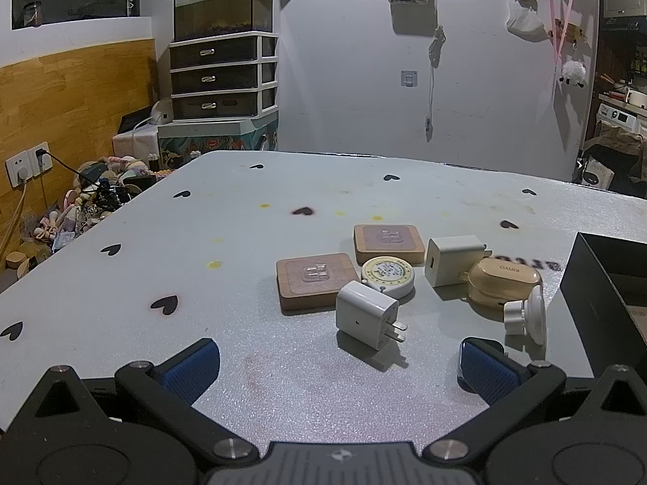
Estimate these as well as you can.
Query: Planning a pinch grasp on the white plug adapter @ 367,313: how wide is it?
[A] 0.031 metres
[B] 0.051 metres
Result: B
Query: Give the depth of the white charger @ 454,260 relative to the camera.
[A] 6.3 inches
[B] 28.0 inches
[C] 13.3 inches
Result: C
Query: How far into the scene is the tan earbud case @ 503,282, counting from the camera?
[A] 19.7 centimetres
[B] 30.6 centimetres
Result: B
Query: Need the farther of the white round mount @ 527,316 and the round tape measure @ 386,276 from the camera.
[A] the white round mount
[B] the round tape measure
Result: B
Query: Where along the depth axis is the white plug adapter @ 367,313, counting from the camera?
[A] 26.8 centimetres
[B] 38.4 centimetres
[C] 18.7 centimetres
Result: A
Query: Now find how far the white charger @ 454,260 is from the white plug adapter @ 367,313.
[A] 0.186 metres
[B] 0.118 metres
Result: B
